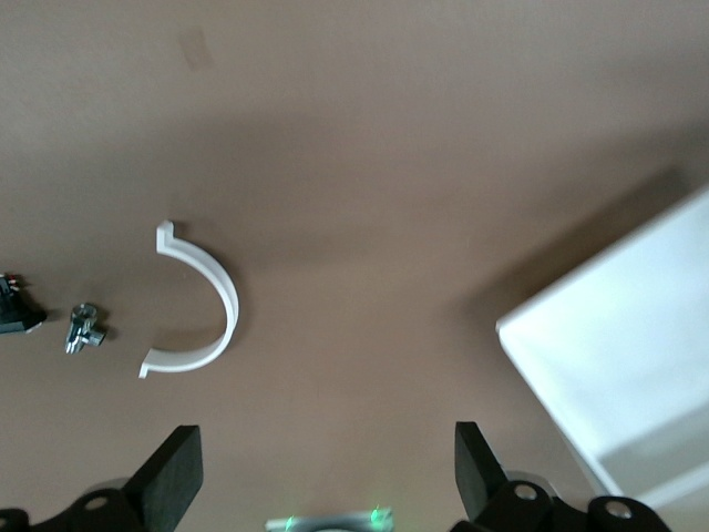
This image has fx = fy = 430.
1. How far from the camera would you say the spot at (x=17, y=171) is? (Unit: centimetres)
41.2 centimetres
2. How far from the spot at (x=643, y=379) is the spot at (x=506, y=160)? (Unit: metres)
0.323 metres
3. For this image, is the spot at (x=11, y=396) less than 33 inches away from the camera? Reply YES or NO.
YES
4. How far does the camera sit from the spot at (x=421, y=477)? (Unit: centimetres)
61.6 centimetres
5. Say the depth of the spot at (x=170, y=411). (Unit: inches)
21.8 inches
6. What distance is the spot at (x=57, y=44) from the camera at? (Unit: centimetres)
36.6 centimetres
